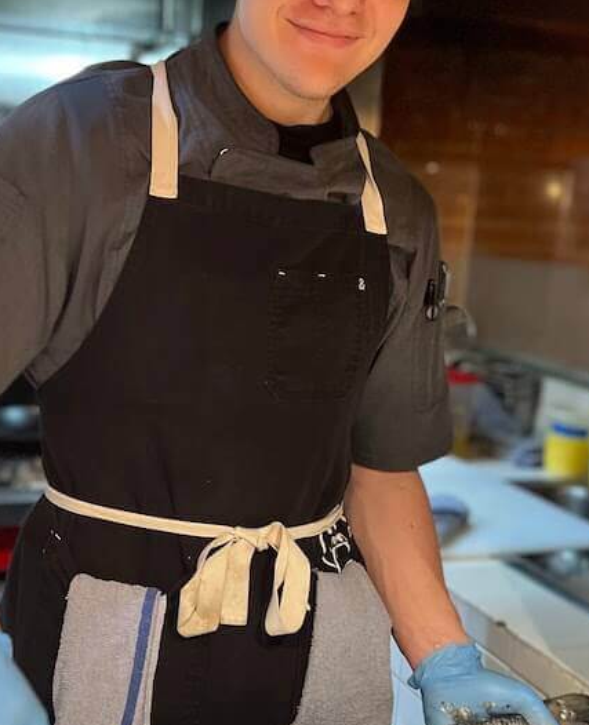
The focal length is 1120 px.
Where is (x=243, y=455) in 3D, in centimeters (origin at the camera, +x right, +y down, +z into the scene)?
(-6, 11, 137)

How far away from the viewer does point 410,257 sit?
1514 millimetres

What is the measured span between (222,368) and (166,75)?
15.0 inches

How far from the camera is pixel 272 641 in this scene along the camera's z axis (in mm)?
1405

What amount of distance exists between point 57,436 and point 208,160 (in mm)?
384

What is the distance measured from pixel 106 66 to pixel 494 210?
2.13m

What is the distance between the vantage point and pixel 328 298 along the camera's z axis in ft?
4.63

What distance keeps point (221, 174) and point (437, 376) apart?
438 millimetres

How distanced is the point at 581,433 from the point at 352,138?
1646mm

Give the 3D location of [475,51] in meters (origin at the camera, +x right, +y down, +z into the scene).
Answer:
(0.47, -0.82, 3.05)

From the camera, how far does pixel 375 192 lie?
4.88 ft

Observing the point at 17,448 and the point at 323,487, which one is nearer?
the point at 323,487

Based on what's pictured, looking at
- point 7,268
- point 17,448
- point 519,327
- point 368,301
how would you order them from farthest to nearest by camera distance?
point 519,327 > point 17,448 > point 368,301 > point 7,268

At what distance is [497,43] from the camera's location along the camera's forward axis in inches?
115

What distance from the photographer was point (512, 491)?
2.65 m

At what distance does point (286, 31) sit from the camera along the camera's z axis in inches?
52.2

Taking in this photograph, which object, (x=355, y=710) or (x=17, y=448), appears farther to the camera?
(x=17, y=448)

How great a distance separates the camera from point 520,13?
2571 millimetres

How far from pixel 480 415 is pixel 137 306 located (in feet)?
6.62

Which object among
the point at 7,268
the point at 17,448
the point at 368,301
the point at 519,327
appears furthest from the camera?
the point at 519,327

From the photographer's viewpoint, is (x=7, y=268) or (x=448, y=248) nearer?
(x=7, y=268)

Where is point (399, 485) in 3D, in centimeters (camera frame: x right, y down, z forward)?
(15, 17, 158)

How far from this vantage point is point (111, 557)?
4.42 ft
